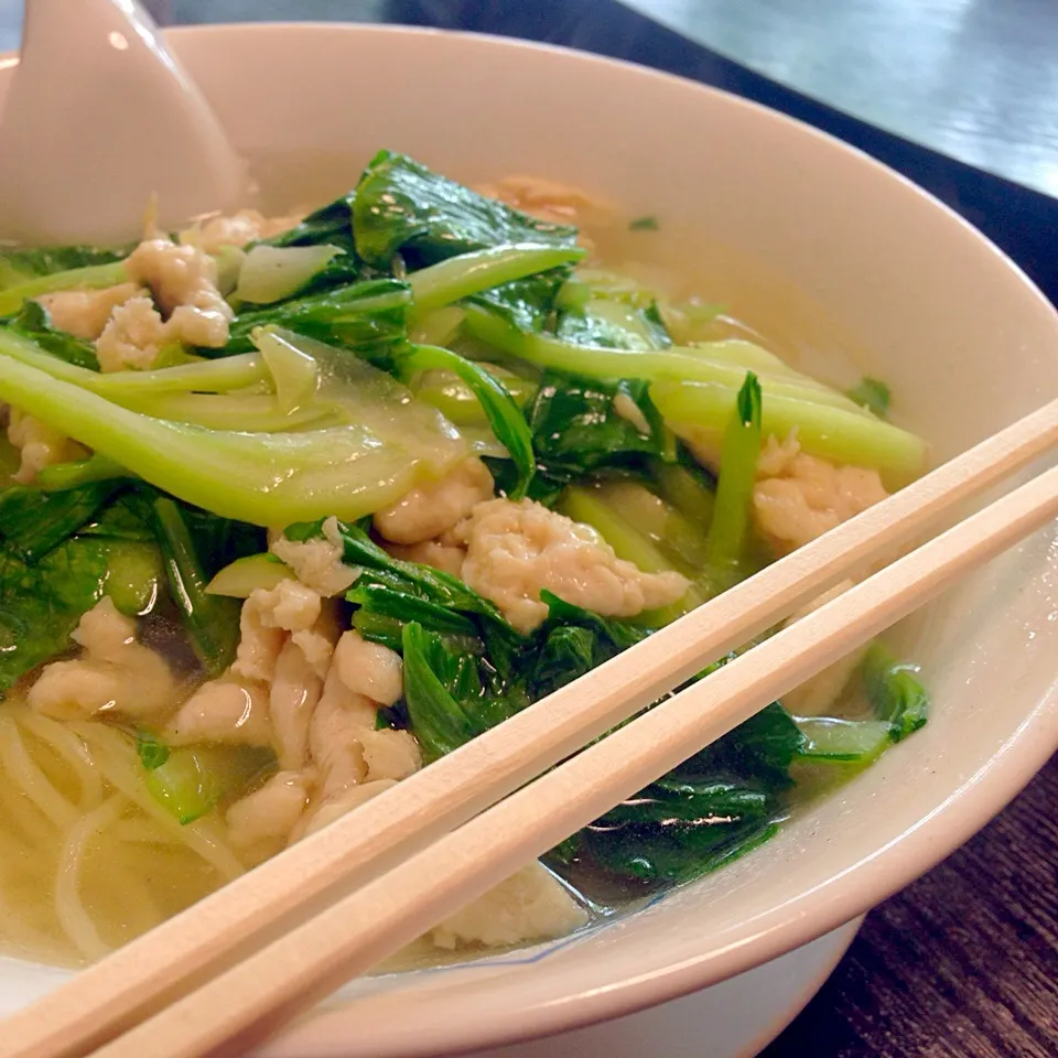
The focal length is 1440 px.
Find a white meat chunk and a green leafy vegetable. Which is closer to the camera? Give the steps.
White meat chunk: at (553, 565), depth ≈ 23.9 cm
Green leafy vegetable: at (434, 217), depth ≈ 28.7 cm
Compare the depths: 23.9 < 28.7
Closer: white meat chunk
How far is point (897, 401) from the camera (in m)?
0.30
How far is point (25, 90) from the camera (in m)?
0.31
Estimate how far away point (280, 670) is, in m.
0.24
